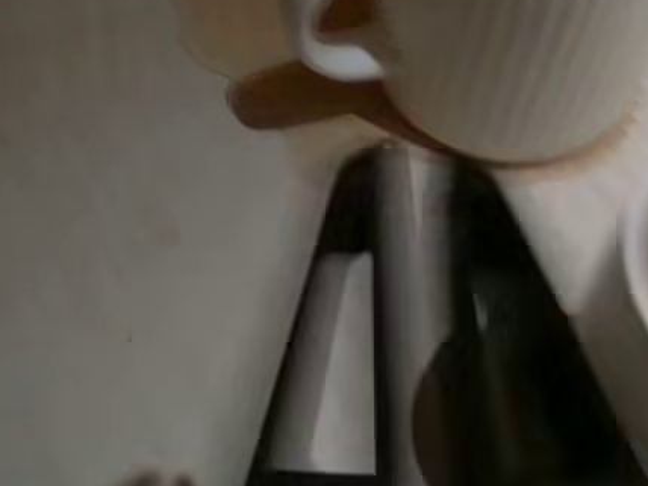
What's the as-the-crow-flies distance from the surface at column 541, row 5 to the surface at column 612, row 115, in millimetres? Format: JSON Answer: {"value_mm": 68}
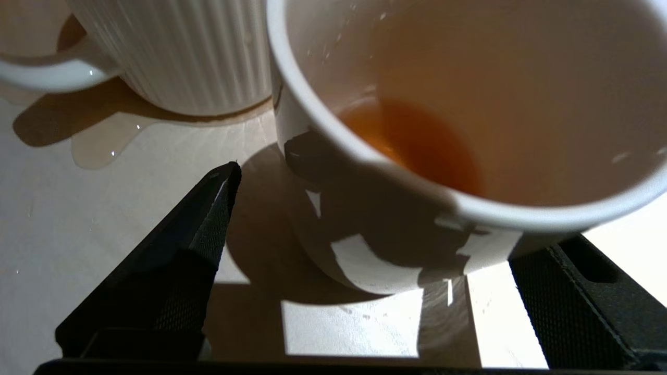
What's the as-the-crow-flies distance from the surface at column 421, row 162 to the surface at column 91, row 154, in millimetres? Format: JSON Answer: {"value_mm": 146}
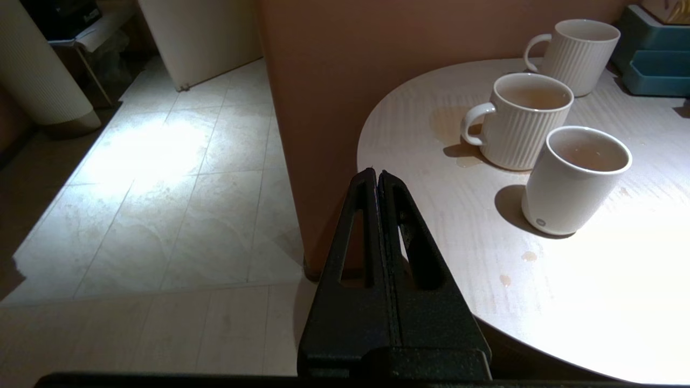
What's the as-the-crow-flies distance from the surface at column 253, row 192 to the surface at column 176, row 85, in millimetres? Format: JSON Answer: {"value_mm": 1163}
